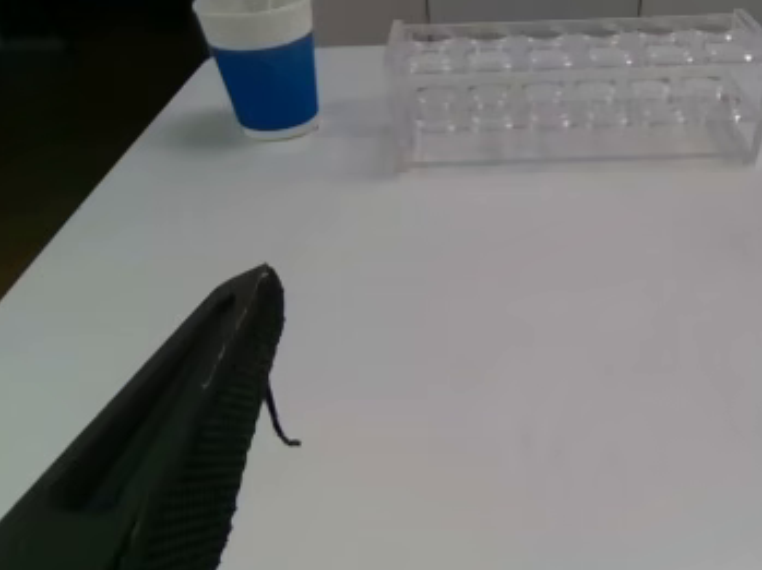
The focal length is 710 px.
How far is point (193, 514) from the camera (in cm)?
8.3
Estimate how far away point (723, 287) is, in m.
0.363
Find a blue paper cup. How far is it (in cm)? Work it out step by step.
Location: (252, 14)
Endpoints: (216, 64), (312, 58)
Apparent size = √((312 − 216)² + (64 − 58)²) = 96 px
Actual size ≈ 6.3 cm
Depth = focal length × actual size ÷ apparent size = 710 × 6.3 ÷ 96 = 46.6 cm
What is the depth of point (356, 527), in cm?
26.1
